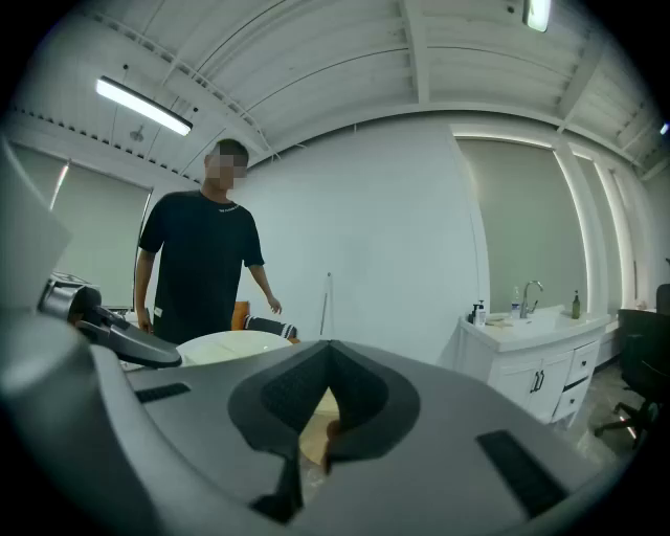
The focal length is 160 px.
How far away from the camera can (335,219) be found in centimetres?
132.6

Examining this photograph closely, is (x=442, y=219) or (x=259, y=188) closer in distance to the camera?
(x=442, y=219)

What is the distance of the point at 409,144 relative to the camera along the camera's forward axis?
3.712 ft

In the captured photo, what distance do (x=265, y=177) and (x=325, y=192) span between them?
99.5 centimetres

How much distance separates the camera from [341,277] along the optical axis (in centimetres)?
124.5

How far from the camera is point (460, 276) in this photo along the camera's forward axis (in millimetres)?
915

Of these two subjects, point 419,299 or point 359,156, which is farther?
point 359,156

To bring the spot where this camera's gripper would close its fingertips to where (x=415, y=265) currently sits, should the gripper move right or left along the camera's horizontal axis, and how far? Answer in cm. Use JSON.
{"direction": "right", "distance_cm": 57.2}

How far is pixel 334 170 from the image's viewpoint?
4.566 feet

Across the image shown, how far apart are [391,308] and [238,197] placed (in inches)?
94.07

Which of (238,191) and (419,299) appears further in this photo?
(238,191)

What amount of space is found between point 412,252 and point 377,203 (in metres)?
0.48

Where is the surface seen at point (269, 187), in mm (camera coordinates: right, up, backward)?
(-787, 941, -1718)

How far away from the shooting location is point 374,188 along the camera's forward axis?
1222 mm

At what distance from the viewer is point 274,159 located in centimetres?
177.1

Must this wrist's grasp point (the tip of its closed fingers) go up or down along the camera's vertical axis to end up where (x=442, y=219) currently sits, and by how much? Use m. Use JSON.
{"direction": "up", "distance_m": 0.391}

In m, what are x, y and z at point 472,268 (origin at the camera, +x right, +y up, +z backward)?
(0.943, -0.018, -0.885)

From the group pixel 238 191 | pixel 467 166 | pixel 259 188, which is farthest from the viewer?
pixel 238 191

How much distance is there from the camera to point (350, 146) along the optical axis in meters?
1.36

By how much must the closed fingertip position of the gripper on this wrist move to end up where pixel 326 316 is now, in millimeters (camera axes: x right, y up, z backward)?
(-65, -363, -1152)

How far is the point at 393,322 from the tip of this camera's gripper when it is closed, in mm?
1098

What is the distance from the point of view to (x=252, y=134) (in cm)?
139.7

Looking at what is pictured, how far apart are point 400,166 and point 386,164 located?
120 millimetres

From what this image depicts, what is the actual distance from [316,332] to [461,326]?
3.586 feet

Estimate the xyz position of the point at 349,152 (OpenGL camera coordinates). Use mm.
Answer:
(139, 1113, -1354)

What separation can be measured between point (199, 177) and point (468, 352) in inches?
166.41

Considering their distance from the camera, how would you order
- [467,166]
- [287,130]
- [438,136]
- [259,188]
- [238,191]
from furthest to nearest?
[238,191] > [259,188] > [287,130] > [438,136] > [467,166]
